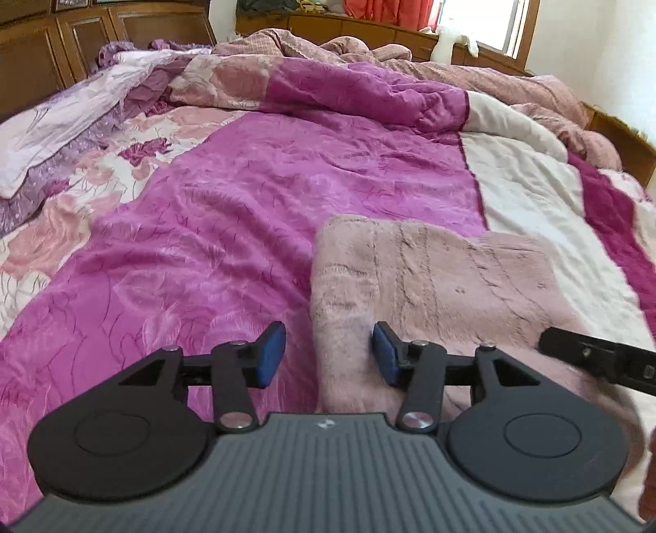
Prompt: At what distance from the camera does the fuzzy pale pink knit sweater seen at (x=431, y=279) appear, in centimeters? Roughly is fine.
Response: approximately 19 centimeters

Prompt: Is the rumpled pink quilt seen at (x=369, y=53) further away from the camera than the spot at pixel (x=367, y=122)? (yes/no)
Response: yes

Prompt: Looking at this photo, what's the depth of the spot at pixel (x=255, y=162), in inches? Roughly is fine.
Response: approximately 15 inches

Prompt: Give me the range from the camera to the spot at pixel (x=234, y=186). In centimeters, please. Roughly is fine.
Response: approximately 33 centimeters

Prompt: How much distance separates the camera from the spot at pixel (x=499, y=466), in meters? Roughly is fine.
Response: approximately 0.04 meters

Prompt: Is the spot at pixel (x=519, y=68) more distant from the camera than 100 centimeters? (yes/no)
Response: yes

